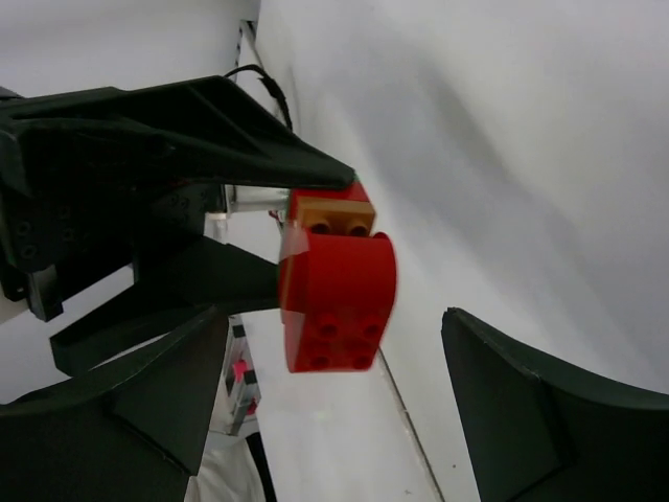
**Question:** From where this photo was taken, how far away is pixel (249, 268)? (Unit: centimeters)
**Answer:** About 22.2 cm

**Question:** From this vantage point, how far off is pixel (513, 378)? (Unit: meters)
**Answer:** About 0.091 m

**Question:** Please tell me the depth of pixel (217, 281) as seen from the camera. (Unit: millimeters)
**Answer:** About 208 mm

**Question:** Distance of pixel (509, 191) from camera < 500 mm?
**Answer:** Yes

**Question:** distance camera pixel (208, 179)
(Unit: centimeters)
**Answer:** About 15.7 cm

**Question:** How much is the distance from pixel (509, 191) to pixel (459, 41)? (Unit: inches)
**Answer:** About 4.1 in

